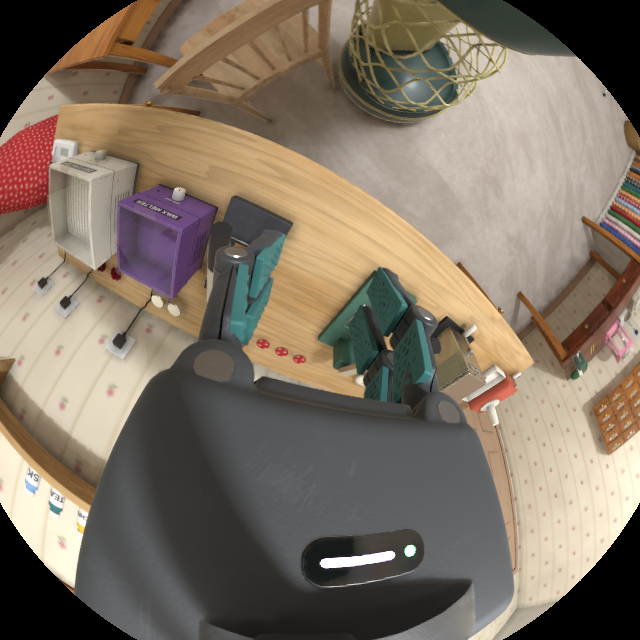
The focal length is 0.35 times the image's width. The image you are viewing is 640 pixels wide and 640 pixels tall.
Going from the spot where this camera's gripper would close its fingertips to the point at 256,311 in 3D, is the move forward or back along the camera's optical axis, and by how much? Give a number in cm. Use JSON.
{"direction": "back", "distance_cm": 1.9}

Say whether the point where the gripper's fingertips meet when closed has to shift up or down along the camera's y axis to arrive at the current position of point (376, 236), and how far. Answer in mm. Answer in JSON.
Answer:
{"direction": "up", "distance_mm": 149}

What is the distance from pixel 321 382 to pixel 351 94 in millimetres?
1274

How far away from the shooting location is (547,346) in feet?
4.260

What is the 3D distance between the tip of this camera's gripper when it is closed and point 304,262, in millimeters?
343

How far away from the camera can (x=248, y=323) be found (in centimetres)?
10.4

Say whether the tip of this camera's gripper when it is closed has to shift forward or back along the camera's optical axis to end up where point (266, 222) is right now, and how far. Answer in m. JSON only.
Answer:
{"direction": "forward", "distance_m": 0.248}

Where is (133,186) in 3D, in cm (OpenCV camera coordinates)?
(-42.3, -30.3, 31.1)

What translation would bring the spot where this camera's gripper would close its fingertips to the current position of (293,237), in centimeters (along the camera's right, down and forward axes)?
(-5.2, -14.9, 28.7)

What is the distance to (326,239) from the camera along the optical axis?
0.415m

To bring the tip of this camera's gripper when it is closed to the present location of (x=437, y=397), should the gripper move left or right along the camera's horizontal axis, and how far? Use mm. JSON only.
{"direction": "right", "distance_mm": 31}

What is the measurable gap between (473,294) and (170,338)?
90.1 cm

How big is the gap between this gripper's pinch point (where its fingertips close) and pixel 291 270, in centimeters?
35.6

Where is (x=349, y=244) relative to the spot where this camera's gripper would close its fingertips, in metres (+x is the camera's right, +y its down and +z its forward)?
(0.058, -0.135, 0.290)

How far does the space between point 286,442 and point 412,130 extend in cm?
135.0

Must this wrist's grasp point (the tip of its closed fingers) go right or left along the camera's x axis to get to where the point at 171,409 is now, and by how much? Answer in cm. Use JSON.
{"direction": "left", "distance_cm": 2.2}

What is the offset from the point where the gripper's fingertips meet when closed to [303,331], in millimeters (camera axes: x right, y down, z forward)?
(-44, 44, 460)

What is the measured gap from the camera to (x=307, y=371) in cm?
71.3

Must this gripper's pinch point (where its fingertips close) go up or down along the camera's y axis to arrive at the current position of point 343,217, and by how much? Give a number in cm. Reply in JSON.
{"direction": "up", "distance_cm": 17.7}

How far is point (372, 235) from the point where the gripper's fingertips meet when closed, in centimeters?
32.8
